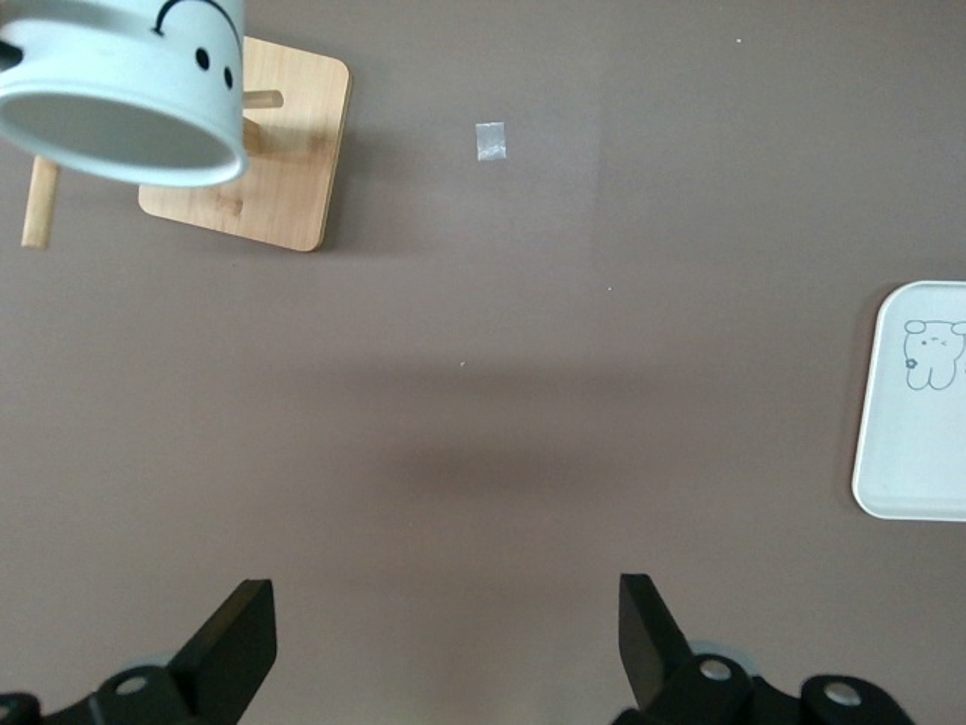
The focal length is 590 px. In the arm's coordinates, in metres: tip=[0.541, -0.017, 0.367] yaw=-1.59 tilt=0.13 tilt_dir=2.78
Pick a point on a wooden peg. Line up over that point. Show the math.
Wooden peg: at (41, 197)
Where the gripper would land: (494, 351)
Gap right in the picture ≈ -0.206 m
Gap up in the picture ≈ 0.123 m
Picture right, in the arm's axes = (cos(yaw), sin(yaw)) = (cos(-1.59), sin(-1.59)) = (-0.019, -1.000)
Picture up, in the arm's axes = (-sin(yaw), cos(yaw)) = (1.000, -0.019)
Move = gap right × picture right + gap up × picture up = -0.206 × (-0.019, -1.000) + 0.123 × (1.000, -0.019) = (0.127, 0.204) m
Target = tip + move = (0.541, -0.017) + (0.127, 0.204) = (0.668, 0.187) m
Length of the move = √(0.127² + 0.204²) = 0.240 m
Already lined up (within 0.02 m)? 0.240 ≥ 0.02, so no
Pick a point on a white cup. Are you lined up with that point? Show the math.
White cup: at (123, 91)
Where the gripper would land: (494, 351)
Gap right in the picture ≈ -0.125 m
Gap up in the picture ≈ 0.155 m
Picture right, in the arm's axes = (cos(yaw), sin(yaw)) = (cos(-1.59), sin(-1.59)) = (-0.019, -1.000)
Picture up, in the arm's axes = (-sin(yaw), cos(yaw)) = (1.000, -0.019)
Move = gap right × picture right + gap up × picture up = -0.125 × (-0.019, -1.000) + 0.155 × (1.000, -0.019) = (0.157, 0.122) m
Target = tip + move = (0.541, -0.017) + (0.157, 0.122) = (0.698, 0.105) m
Length of the move = √(0.157² + 0.122²) = 0.199 m
Lined up (within 0.02 m)? 0.199 ≥ 0.02, so no
